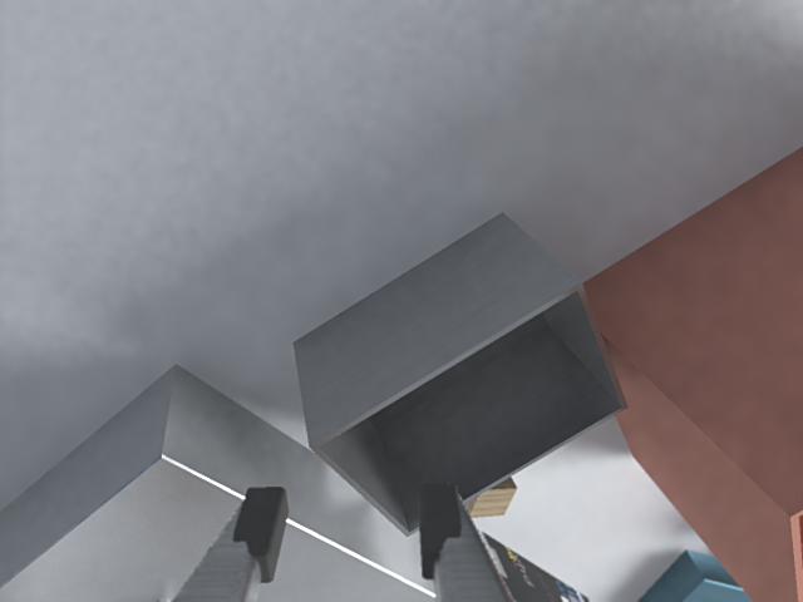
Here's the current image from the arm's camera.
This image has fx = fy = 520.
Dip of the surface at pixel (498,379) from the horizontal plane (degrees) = 90
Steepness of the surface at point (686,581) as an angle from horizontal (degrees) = 76
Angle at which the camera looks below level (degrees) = 55
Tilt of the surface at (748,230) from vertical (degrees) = 0
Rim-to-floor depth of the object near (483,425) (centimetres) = 5
